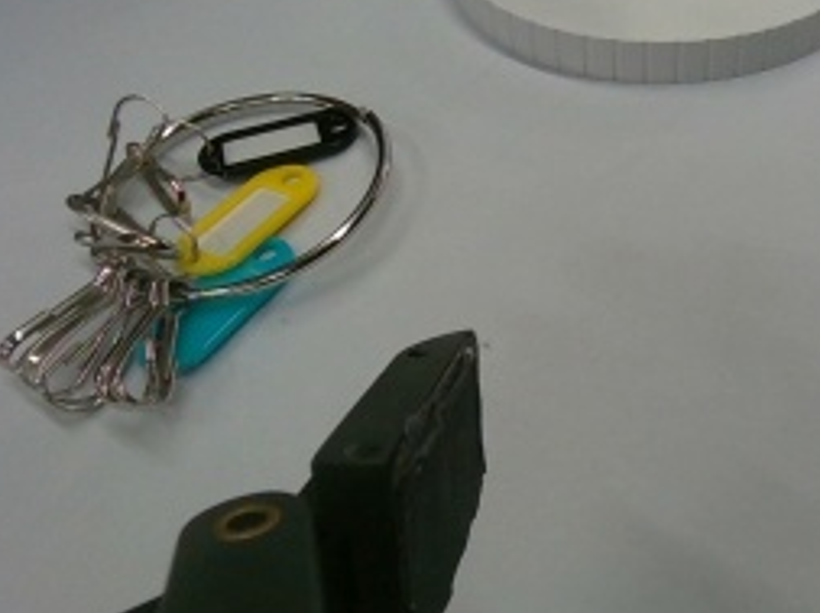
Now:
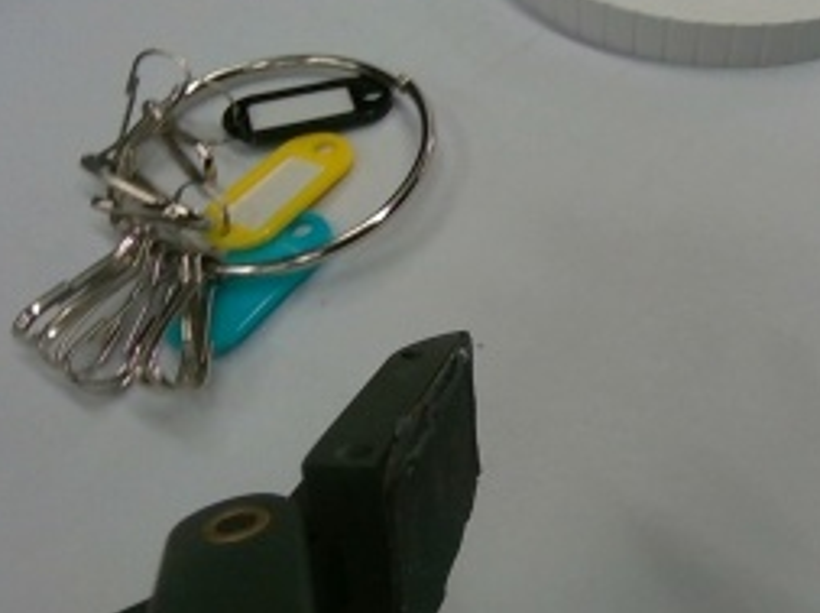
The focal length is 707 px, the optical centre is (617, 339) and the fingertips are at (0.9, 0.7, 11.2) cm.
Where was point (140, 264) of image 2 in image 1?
[115, 292]
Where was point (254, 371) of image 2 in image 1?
[218, 387]
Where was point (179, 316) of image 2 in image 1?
[144, 338]
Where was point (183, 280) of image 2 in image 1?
[151, 305]
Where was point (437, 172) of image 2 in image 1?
[394, 194]
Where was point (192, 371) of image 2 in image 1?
[156, 388]
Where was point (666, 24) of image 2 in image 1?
[614, 45]
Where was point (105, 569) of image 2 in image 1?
[82, 579]
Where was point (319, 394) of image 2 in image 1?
[278, 406]
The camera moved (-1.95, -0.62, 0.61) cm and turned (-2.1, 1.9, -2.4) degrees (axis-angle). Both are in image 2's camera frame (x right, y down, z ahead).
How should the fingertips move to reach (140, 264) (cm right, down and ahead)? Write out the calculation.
Match in image 1: (115, 292)
Lens distortion: small
Corrected for the turn = (115, 292) rotated by (2.1, -1.9, 2.4) degrees = (80, 242)
Disparity in x = 80 - 140 = -60 px
Pixels from centre = 80 - 617 = -537 px
Depth = (focal length × move right - pixels from centre × move ahead) / disparity = (707 × (-1.95) - (-537) × 0.61) / (-60) = (-1378.65 - (-327.57)) / (-60) = -1051.08 / (-60) = 17.5 cm
Right of the camera = (x - centre x) × depth / focal length = (140 - 617) × 17.5 / 707 = -11.8 cm
Down from the camera = (y - centre y) × depth / focal length = (264 - 339) × 17.5 / 707 = -1.9 cm
Offset = (right, down, depth) - fingertips = (-11.8, -1.9, 17.5) - (0.9, 0.7, 11.2) = (-12.7, -2.6, 6.3) cm
Would the fingertips close on that exact spot? no
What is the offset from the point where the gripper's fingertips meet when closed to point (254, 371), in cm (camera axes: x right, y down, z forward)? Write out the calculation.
Match in image 1: (218, 387)
Lens distortion: small
Corrected for the turn = (218, 387) rotated by (2.1, -1.9, 2.4) degrees = (186, 344)
Disparity in x = 186 - 254 = -68 px
Pixels from centre = 186 - 617 = -431 px
Depth = (focal length × move right - pixels from centre × move ahead) / disparity = (707 × (-1.95) - (-431) × 0.61) / (-68) = (-1378.65 - (-262.91)) / (-68) = -1115.74 / (-68) = 16.4 cm
Right of the camera = (x - centre x) × depth / focal length = (254 - 617) × 16.4 / 707 = -8.4 cm
Down from the camera = (y - centre y) × depth / focal length = (371 - 339) × 16.4 / 707 = 0.7 cm
Offset = (right, down, depth) - fingertips = (-8.4, 0.7, 16.4) - (0.9, 0.7, 11.2) = (-9.3, 0.0, 5.2) cm
Would the fingertips close on that exact spot? no
